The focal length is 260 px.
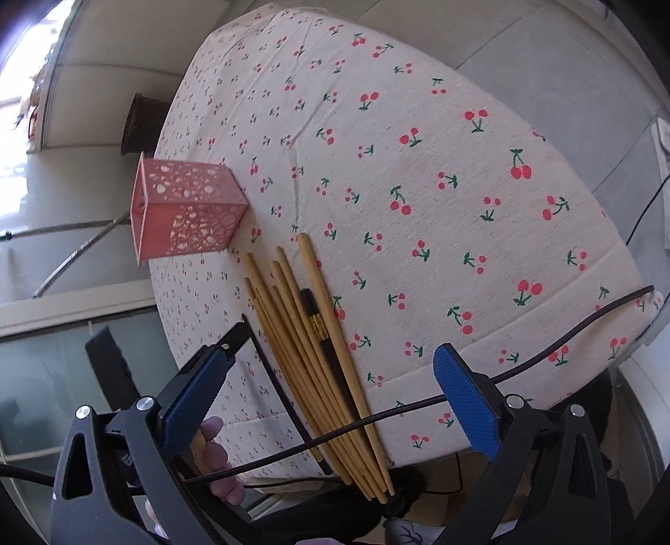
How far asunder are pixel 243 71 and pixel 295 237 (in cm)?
23.2

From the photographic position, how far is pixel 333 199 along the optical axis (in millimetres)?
176

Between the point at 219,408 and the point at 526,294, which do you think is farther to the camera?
the point at 219,408

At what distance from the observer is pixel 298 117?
0.18 metres

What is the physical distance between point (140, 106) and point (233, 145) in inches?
32.18

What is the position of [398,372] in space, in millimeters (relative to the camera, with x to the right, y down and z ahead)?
(46, 65, 163)

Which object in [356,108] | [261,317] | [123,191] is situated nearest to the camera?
[356,108]

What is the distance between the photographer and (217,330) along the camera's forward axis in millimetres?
311

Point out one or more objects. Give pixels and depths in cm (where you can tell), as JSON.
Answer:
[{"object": "dark waste bin", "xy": [141, 121], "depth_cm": 60.7}, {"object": "black cable", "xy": [433, 401]}]

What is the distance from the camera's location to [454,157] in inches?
4.82

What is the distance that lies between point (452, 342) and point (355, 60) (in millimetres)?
210

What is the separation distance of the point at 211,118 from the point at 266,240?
19.9cm

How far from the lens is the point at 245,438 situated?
1.072 ft

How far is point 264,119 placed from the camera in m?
0.21

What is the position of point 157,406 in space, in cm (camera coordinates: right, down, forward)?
(-5.7, 4.2, 6.3)

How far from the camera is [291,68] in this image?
0.18 m

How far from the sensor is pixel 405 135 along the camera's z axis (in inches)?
5.40

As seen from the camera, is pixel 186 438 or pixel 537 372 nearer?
pixel 186 438
